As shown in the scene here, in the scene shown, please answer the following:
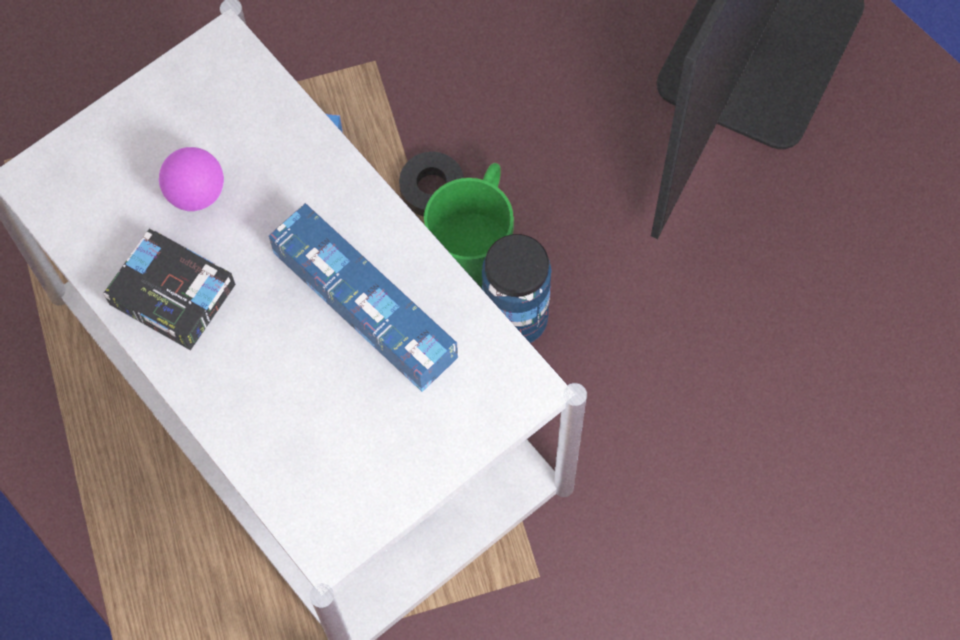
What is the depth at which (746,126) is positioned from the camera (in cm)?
193.2

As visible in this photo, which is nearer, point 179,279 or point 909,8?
point 179,279

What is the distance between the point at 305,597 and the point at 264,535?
0.075m

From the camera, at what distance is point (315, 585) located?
57.96 inches

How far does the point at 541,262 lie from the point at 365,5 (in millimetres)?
445

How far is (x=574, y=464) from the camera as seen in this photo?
169.6 cm

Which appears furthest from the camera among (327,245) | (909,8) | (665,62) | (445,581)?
(909,8)

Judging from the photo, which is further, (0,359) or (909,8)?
(909,8)

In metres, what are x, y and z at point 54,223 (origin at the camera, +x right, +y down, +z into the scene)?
(-0.378, -0.086, 1.593)

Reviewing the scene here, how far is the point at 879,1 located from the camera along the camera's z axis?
1.998 m

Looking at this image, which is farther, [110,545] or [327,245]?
[110,545]

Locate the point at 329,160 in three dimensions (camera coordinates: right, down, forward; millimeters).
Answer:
(-135, -143, 1613)

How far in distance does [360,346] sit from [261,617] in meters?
0.355

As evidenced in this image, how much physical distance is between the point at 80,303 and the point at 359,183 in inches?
16.12

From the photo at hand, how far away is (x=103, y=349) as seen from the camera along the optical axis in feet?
6.028

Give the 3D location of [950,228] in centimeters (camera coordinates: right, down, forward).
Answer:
(49.7, -9.7, 189.6)

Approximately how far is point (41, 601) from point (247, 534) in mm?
740

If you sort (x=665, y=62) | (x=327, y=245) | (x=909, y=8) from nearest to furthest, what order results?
(x=327, y=245), (x=665, y=62), (x=909, y=8)

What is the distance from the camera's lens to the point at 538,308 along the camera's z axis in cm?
177.0

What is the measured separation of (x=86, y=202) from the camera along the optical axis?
160.0 centimetres

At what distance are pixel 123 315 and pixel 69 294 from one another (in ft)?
1.055

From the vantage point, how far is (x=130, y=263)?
1548 millimetres

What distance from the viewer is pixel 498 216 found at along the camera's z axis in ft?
6.169
